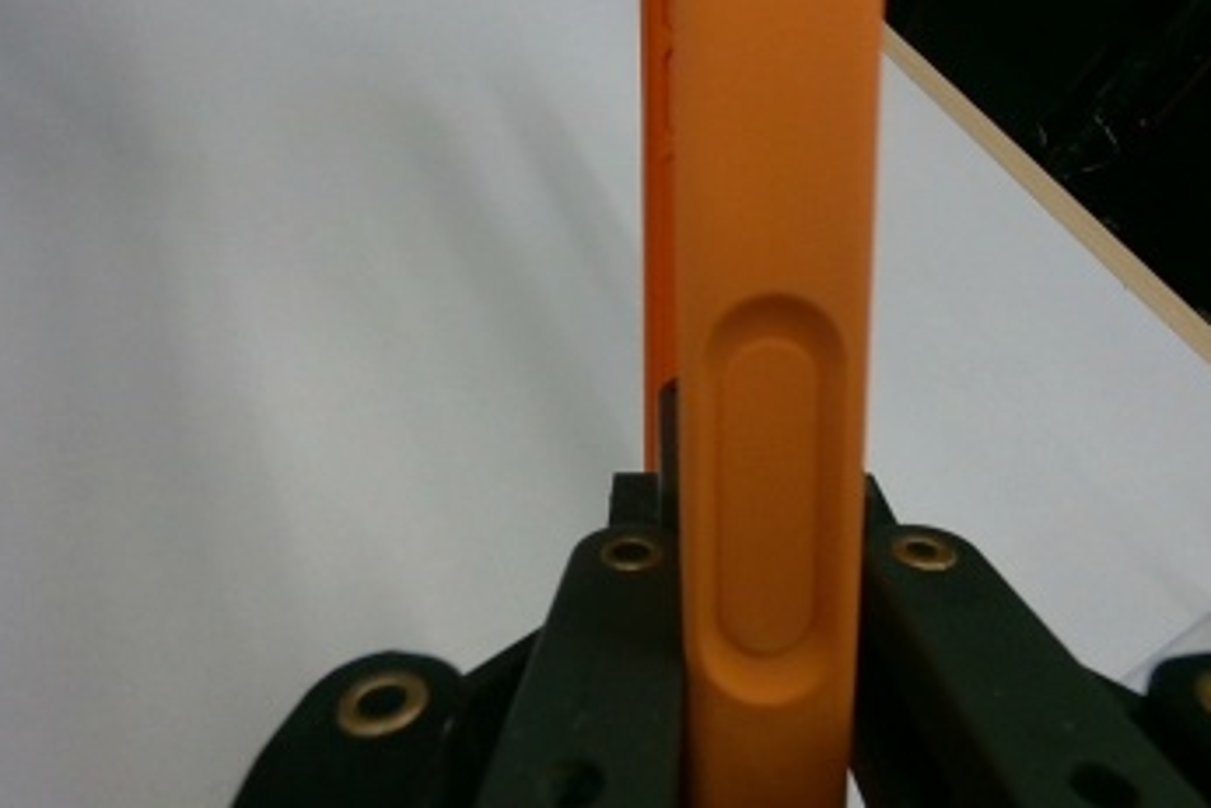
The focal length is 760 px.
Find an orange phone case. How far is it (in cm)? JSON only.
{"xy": [771, 29], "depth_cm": 4.8}
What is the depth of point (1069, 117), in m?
1.636
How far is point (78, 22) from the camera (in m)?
0.265
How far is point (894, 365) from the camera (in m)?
0.296
